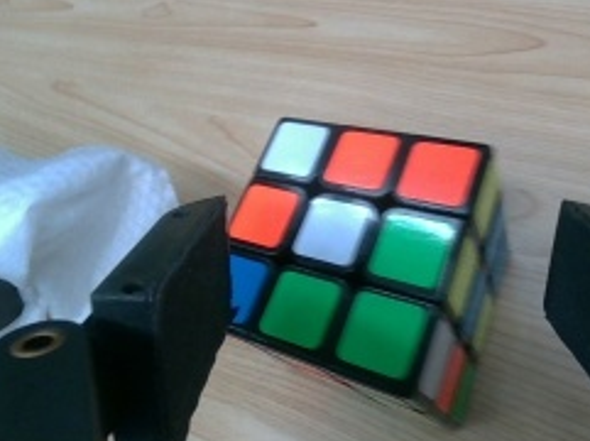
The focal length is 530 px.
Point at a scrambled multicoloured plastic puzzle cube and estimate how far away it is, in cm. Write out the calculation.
Location: (368, 236)
Edges: (333, 371), (399, 132)
Size in pixels = √((399 − 333)² + (371 − 132)²) = 248 px
True size ≈ 5.6 cm
Depth = focal length × true size ÷ size in pixels = 530 × 5.6 ÷ 248 = 12.0 cm
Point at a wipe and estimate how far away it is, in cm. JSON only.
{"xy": [30, 221], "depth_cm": 12.9}
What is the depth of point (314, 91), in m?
0.218
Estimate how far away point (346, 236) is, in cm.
11.8
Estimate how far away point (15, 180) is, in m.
0.133
